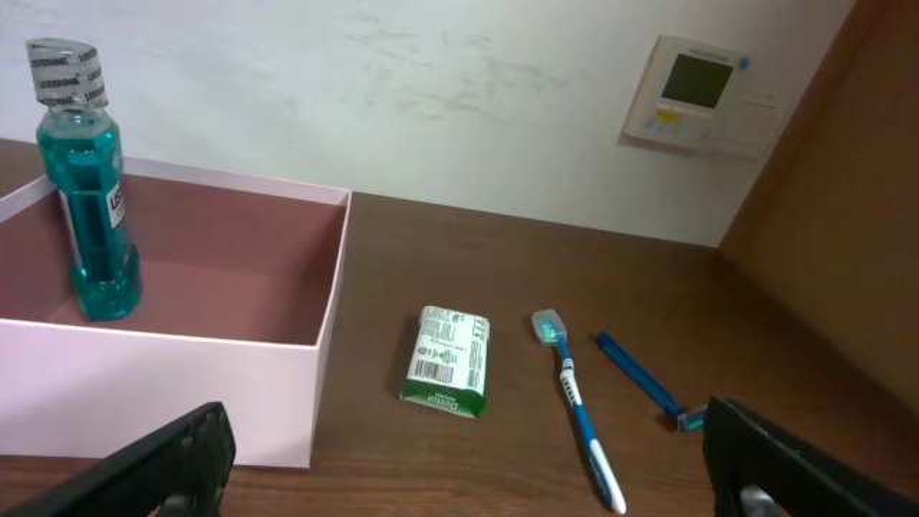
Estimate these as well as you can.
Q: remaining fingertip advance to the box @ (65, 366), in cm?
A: 9.4
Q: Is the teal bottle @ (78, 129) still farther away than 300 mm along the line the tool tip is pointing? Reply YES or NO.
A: NO
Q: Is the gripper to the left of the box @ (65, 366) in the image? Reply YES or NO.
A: NO
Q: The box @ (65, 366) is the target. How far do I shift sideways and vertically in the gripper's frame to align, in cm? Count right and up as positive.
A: -17.5, -5.9
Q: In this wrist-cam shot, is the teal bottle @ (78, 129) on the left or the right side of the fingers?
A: left
